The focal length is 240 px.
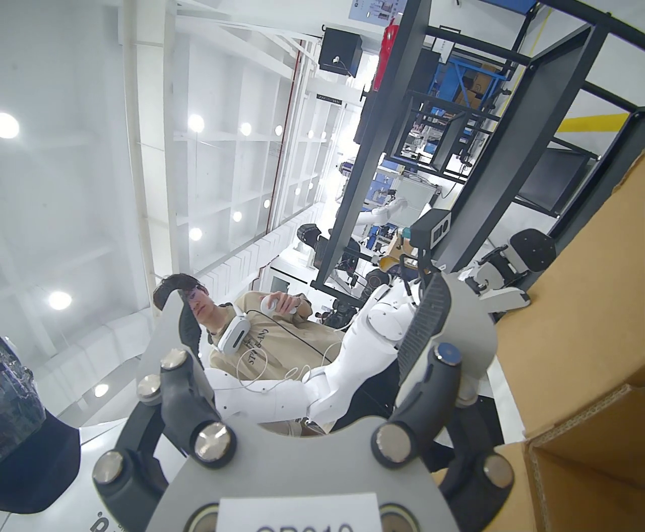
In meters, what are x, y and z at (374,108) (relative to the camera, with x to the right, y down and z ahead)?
(0.131, -0.363, 0.537)

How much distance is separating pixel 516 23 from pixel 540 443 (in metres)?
4.233

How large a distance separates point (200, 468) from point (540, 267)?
15.75 inches

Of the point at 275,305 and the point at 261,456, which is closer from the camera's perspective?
the point at 261,456

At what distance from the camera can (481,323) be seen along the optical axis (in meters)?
0.077

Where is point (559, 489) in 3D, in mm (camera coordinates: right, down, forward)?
(175, 159, 153)

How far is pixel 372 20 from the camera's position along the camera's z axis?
2.486 m

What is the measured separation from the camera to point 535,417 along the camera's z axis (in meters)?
0.188

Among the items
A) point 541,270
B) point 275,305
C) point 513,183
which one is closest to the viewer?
point 541,270

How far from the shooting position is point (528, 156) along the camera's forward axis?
46.3 centimetres

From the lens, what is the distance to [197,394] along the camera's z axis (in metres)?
0.071

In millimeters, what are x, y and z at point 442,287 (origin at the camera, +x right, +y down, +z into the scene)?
(46, 8, 88)

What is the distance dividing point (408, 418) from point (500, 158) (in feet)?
2.545

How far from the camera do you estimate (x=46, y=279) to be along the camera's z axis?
262.4 cm

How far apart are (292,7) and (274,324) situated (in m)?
3.701

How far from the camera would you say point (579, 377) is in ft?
0.547

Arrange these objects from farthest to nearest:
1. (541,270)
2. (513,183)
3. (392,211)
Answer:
1. (392,211)
2. (513,183)
3. (541,270)

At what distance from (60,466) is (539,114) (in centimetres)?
103.1

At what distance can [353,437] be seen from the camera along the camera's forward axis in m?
0.062

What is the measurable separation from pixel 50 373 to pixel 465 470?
4434mm

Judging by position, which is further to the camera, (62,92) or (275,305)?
(62,92)

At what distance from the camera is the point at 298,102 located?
454.2 centimetres

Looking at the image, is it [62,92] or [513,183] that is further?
[62,92]
